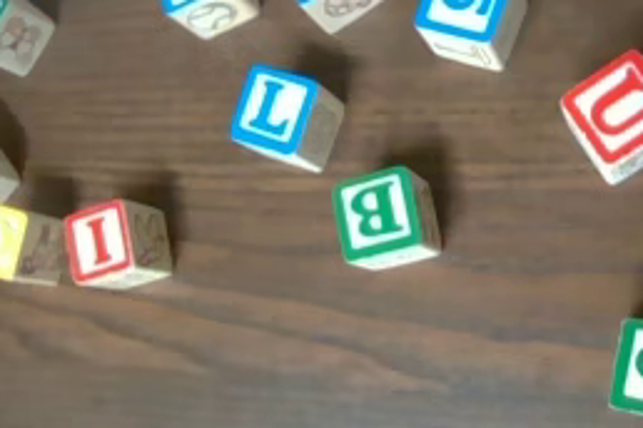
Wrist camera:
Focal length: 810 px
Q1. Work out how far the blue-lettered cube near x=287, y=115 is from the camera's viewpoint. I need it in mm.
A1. 307 millimeters

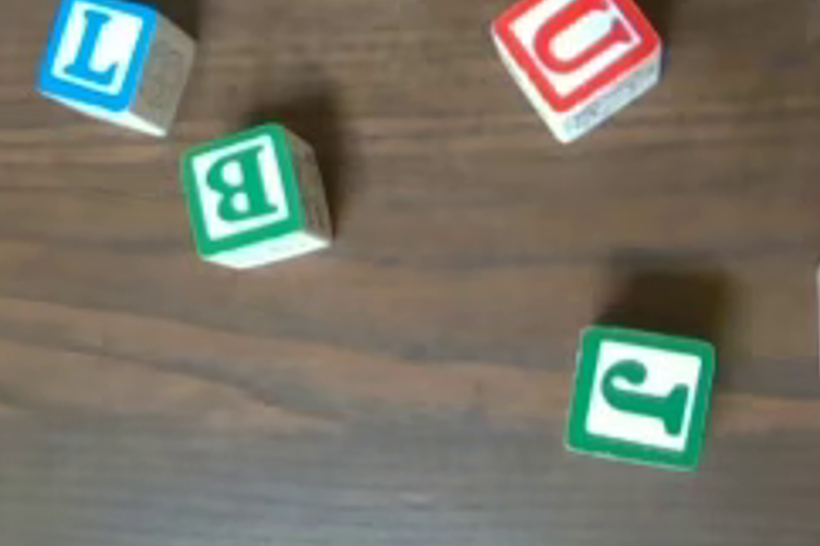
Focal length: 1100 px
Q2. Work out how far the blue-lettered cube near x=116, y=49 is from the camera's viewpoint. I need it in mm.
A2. 303 millimeters

